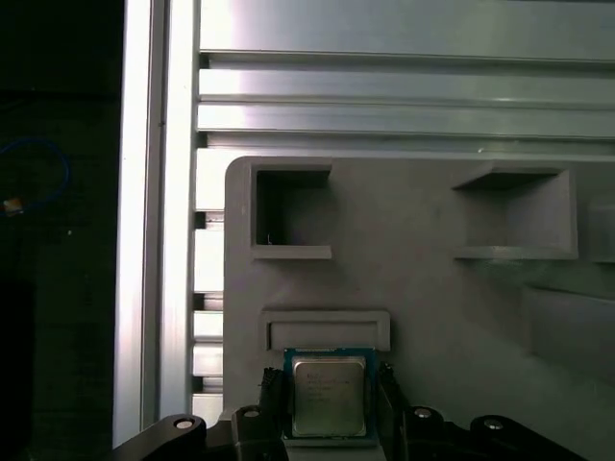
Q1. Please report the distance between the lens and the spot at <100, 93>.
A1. 1.029 m, roughly.

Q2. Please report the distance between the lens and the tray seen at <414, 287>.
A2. 0.180 m, roughly.

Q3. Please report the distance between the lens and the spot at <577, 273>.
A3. 0.182 m, roughly.

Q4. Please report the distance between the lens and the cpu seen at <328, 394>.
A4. 0.149 m, roughly.

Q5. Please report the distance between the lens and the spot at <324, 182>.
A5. 0.169 m, roughly.

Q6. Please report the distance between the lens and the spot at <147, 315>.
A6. 0.184 m, roughly.

